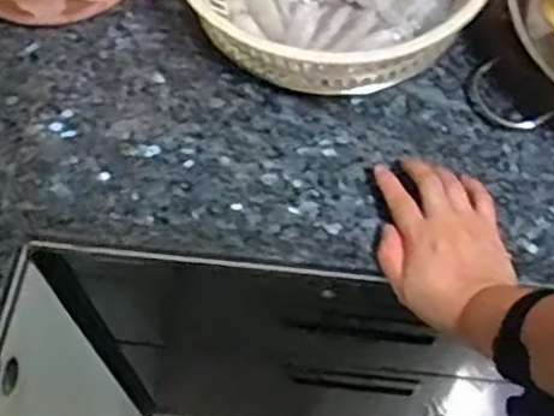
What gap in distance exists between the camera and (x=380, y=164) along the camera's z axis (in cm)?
70.6

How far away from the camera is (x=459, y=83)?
74.7 cm

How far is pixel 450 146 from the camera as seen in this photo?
71.7cm

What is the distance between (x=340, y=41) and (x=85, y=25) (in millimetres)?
249

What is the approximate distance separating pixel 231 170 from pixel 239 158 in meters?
0.014

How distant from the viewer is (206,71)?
2.496 feet

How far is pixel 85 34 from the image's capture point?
79.2 cm

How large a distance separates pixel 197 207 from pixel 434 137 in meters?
0.216

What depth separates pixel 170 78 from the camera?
76.3cm

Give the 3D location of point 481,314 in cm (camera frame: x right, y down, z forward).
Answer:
(15.3, 7.9, 60.7)

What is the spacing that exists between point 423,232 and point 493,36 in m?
0.214

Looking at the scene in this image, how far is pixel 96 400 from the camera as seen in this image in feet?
4.338

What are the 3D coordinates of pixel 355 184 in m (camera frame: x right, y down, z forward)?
(0.068, -0.021, 0.702)

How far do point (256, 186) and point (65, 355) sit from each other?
0.718 m

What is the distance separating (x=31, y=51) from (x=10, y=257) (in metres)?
0.213

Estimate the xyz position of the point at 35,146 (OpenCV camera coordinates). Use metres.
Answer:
(-0.212, -0.055, 0.734)

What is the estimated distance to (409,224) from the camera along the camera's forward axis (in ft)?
2.123

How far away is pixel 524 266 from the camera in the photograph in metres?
0.661
